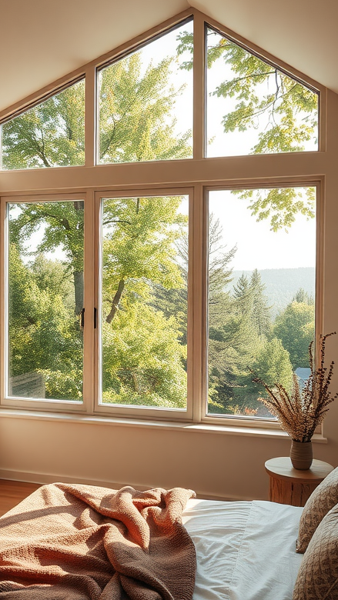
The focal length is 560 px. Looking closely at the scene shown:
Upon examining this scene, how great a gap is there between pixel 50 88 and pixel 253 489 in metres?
3.41

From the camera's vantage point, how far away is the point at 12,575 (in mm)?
1864

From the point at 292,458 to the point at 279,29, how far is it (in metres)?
2.55

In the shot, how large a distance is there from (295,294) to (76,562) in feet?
8.26

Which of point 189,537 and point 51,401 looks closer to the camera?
point 189,537

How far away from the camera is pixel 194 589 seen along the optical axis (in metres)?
1.89

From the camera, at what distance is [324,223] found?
3.81 m

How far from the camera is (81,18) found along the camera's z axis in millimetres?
3671

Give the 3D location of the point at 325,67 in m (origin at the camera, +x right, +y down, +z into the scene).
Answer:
(0.95, -1.42, 3.44)

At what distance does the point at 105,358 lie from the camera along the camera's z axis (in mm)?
4352

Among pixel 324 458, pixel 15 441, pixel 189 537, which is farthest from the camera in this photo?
pixel 15 441

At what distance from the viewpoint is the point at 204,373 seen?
412 cm

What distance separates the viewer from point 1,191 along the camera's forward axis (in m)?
4.51

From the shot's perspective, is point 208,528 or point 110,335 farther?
point 110,335

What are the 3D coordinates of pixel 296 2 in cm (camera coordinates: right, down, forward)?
(65, -153, 291)

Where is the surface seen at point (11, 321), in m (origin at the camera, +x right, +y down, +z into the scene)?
(-1.31, 0.18, 4.59)

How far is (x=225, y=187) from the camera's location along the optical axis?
408 cm

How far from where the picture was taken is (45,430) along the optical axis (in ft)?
14.3

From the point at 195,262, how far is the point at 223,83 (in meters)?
1.32

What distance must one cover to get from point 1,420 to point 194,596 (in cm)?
297

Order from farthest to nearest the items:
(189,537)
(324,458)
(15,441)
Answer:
1. (15,441)
2. (324,458)
3. (189,537)

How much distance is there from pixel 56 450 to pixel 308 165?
9.29ft

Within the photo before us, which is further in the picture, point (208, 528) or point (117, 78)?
point (117, 78)
